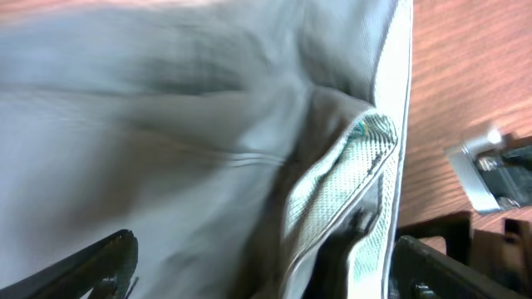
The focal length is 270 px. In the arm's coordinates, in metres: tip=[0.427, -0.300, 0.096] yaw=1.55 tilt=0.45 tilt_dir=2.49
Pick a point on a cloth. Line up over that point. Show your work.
Cloth: at (204, 115)
Where the gripper would land: (227, 186)
Offset right in the picture ≈ -0.015 m
Offset up in the picture ≈ 0.048 m
Picture right, in the arm's axes = (cos(yaw), sin(yaw)) = (cos(1.55), sin(1.55)) = (0.021, 1.000)
Picture up, in the arm's axes = (-sin(yaw), cos(yaw)) = (-1.000, 0.021)
Move = offset right × picture right + offset up × picture up = -0.015 × (0.021, 1.000) + 0.048 × (-1.000, 0.021) = (-0.048, -0.014) m
Goal = tip + move = (0.427, -0.300) + (-0.048, -0.014) = (0.379, -0.314) m
Length of the move = √((-0.048)² + (-0.014)²) = 0.050 m
Lined up before the move (within 0.02 m)? 0.050 ≥ 0.02, so no
